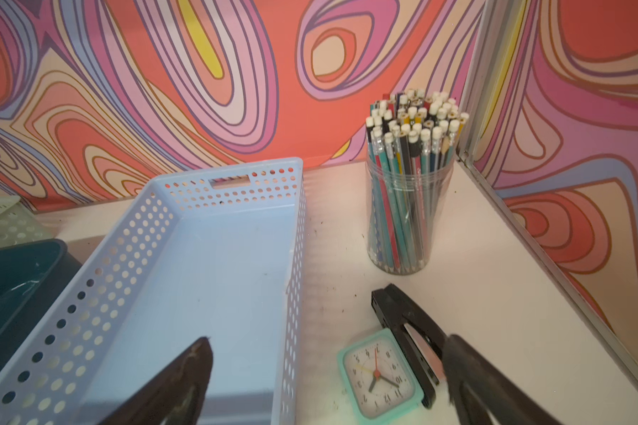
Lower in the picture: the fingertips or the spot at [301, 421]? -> The spot at [301, 421] is lower in the picture.
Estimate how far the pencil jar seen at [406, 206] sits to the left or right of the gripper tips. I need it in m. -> That's 0.073 m to the right.
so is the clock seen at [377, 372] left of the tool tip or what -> No.
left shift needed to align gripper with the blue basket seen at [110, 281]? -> Yes.
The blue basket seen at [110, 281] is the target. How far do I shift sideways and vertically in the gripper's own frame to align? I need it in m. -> The gripper should go 0.278 m to the left and 0.119 m down.
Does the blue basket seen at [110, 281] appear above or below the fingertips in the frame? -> In the frame, the blue basket seen at [110, 281] is above the fingertips.
